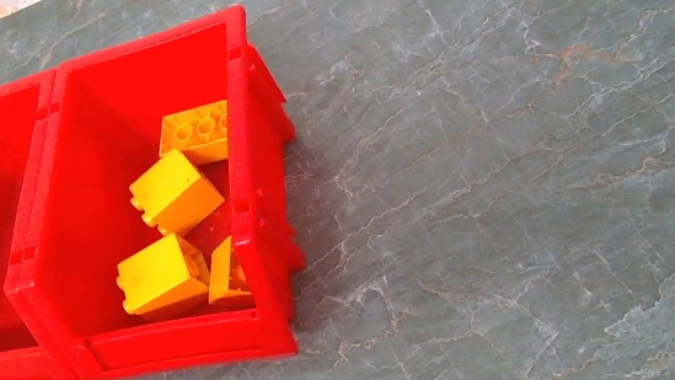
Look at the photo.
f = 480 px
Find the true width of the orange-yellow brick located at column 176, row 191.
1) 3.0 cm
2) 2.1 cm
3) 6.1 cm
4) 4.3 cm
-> 4) 4.3 cm
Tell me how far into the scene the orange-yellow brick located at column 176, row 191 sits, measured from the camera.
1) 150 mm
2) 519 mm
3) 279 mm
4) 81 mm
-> 3) 279 mm
